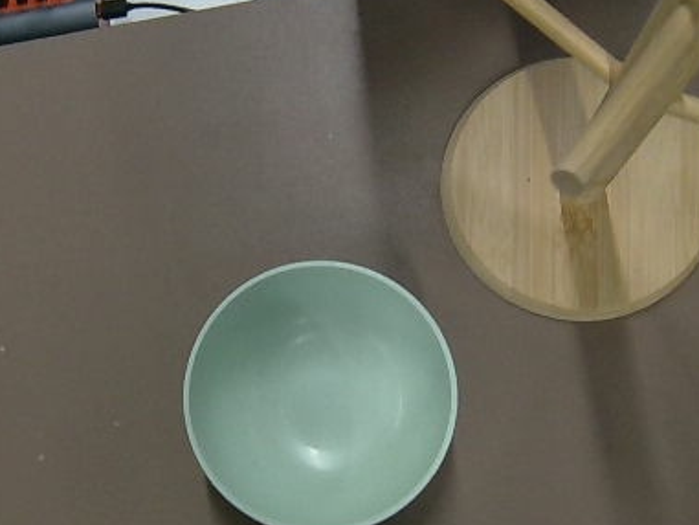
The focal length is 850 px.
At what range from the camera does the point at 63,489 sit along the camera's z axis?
18.22 inches

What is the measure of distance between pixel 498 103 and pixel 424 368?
16.0 centimetres

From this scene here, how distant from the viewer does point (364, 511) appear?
1.338ft

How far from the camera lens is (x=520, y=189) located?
0.473 meters

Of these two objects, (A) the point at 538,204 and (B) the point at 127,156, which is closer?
(A) the point at 538,204

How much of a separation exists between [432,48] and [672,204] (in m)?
0.162

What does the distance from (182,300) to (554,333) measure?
208mm

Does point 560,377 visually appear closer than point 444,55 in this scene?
Yes

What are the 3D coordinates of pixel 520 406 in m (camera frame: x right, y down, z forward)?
(0.092, 0.078, 0.457)

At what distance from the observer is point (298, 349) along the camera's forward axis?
18.07 inches

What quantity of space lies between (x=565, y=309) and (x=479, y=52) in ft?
0.522

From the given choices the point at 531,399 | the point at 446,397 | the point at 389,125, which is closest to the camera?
the point at 446,397

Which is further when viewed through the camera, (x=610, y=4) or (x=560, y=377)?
(x=610, y=4)

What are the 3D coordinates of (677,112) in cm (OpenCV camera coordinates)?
(12.9, -5.9, 34.4)

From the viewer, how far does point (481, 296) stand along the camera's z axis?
1.547 feet

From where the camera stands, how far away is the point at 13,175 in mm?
505

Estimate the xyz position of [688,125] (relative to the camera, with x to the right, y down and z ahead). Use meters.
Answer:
(0.185, -0.074, 0.475)

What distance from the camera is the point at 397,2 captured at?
1.686 ft

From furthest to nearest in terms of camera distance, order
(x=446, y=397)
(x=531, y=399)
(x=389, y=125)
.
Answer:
(x=389, y=125) → (x=531, y=399) → (x=446, y=397)

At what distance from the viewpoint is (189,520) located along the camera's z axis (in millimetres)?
455

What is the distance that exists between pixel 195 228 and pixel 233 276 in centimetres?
3.7

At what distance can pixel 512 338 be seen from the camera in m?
0.465

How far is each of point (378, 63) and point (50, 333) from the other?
9.76 inches
